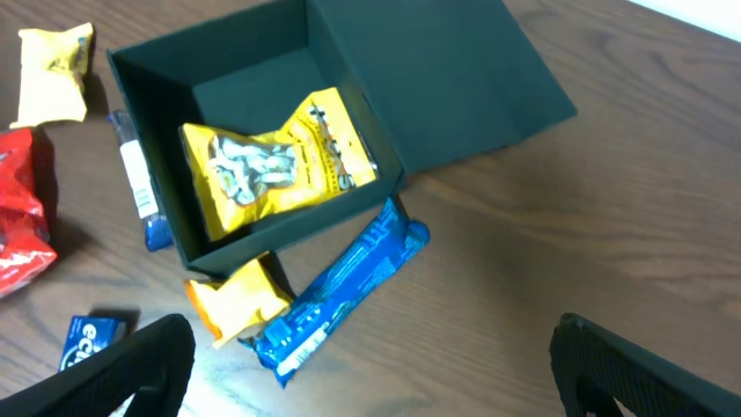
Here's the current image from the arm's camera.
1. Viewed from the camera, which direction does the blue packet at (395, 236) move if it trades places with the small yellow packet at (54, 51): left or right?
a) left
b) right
a
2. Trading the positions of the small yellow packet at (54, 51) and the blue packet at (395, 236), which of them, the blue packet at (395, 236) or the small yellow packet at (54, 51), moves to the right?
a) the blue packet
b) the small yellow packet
b
